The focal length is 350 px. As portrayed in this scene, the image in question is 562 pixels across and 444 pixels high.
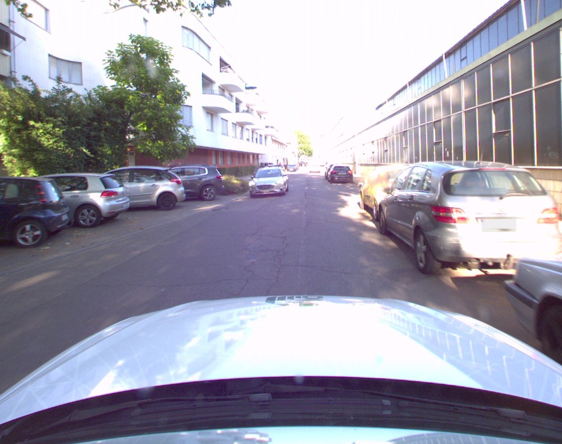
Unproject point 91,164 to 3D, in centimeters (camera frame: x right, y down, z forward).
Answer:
(-955, -293, 1779)

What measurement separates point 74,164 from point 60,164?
80 centimetres

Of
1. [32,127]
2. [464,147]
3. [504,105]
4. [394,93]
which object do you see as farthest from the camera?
[394,93]

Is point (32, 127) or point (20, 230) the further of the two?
point (32, 127)

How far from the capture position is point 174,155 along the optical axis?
68.0 ft

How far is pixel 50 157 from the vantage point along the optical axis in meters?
14.5

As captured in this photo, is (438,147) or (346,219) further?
(438,147)

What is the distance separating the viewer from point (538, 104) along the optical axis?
8.12 meters

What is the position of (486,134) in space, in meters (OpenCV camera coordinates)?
(6.53, -2.74, 10.73)

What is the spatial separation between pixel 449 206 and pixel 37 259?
726cm

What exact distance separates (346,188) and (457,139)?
921 cm

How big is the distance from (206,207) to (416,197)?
1067cm

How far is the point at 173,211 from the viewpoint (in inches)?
530

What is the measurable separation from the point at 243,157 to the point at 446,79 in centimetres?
3776

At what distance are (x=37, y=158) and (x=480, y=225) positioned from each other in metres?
16.0

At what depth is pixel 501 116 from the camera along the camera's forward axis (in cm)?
968

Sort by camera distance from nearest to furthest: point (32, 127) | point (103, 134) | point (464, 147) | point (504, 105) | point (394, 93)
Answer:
point (504, 105) → point (464, 147) → point (32, 127) → point (103, 134) → point (394, 93)

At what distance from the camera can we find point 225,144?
113 feet

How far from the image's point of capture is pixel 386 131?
77.8ft

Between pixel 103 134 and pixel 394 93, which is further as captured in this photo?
pixel 394 93

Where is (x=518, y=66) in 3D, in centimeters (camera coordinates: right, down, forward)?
(627, -404, 861)

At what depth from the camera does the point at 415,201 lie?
209 inches

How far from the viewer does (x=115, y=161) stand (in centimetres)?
1856
